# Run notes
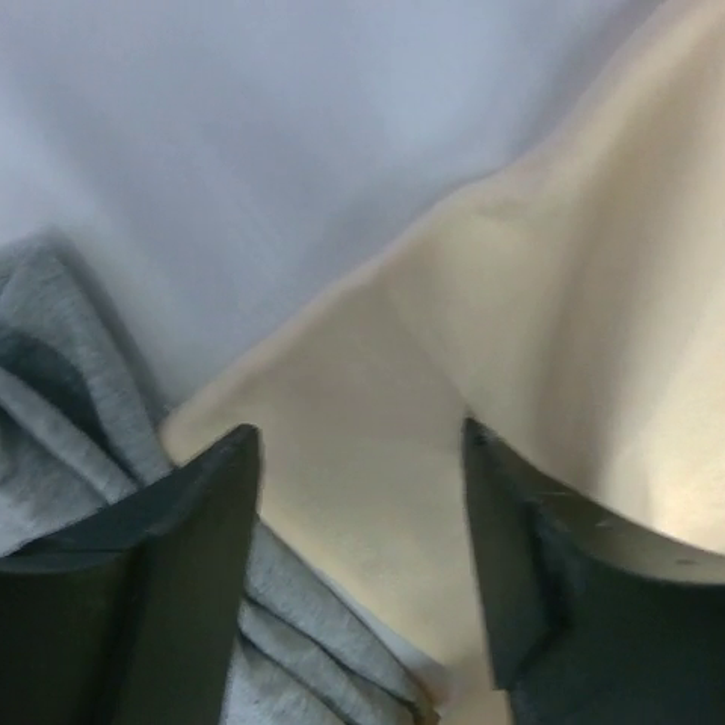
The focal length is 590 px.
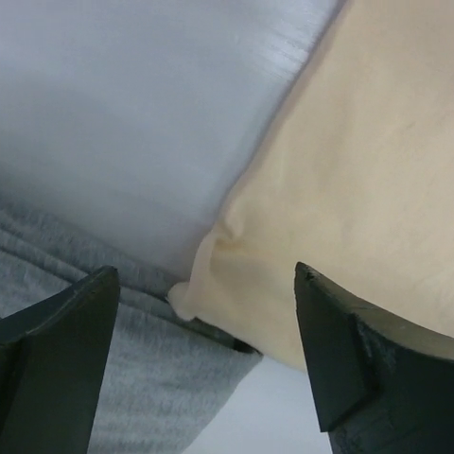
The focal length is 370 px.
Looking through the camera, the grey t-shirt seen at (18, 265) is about 16.1cm away.
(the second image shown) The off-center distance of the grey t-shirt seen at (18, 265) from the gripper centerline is 8.2cm to the left.
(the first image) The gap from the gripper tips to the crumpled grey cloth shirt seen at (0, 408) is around 8.7cm.
